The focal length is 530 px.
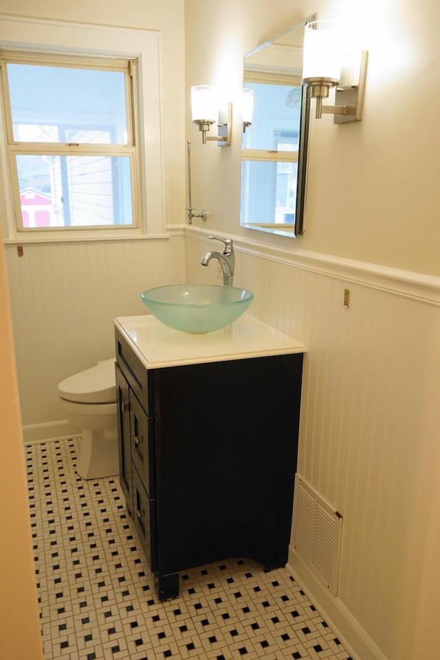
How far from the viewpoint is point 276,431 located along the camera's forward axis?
182 centimetres

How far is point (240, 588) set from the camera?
6.20ft

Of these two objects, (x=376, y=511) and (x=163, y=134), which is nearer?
(x=376, y=511)

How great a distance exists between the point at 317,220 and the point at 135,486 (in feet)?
3.88

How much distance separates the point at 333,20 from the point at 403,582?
1518 millimetres

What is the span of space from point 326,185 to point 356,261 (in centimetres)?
28

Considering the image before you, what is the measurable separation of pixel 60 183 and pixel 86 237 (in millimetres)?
311

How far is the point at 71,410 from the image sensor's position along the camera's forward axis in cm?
244

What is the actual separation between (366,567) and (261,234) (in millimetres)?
1208

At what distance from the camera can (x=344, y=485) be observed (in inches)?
63.2

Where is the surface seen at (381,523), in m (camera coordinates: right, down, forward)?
(0.44, 0.53, 1.45)

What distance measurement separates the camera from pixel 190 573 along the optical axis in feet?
6.48

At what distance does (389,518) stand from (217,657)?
27.6 inches

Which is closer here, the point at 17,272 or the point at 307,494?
the point at 307,494

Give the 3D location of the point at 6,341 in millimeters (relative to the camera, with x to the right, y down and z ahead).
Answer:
(-181, 10, 450)

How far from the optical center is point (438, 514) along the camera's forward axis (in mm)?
1271

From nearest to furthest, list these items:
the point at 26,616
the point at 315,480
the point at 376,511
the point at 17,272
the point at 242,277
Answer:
the point at 26,616, the point at 376,511, the point at 315,480, the point at 242,277, the point at 17,272

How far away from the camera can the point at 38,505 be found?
7.82 ft

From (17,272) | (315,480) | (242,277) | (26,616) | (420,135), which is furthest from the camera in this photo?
(17,272)

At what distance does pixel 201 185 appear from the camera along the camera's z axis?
2672 mm

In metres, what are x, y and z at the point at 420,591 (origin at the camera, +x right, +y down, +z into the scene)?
(0.50, 0.66, 1.33)

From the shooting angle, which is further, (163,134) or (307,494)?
(163,134)

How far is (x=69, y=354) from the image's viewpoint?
2889 mm
